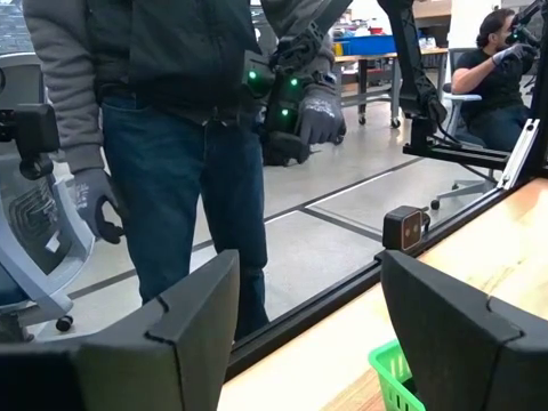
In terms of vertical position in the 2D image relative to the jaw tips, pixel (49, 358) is further down.
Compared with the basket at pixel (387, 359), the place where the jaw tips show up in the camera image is higher.
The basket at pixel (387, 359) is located 20.8 centimeters from the end effector's fingertips.
